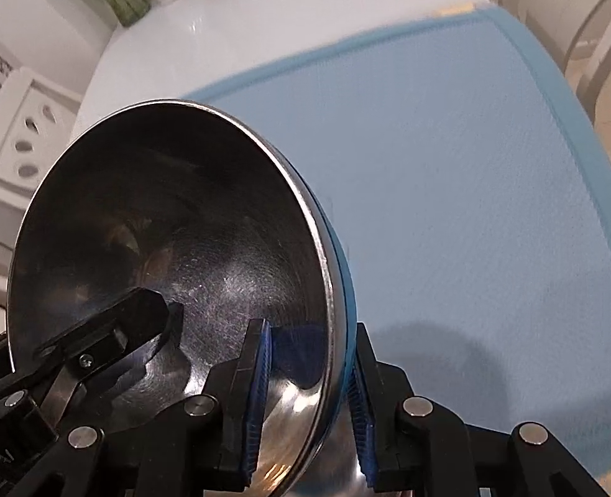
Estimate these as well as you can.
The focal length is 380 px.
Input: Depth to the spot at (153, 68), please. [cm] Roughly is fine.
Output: 61 cm
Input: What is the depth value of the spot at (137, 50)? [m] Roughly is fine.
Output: 0.68 m
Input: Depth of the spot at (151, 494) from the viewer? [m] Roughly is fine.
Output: 0.05 m
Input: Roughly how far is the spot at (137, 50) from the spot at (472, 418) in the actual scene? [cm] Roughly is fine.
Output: 85 cm
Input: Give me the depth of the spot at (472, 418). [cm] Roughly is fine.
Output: 24 cm
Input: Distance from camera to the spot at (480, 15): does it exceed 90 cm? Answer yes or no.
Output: no
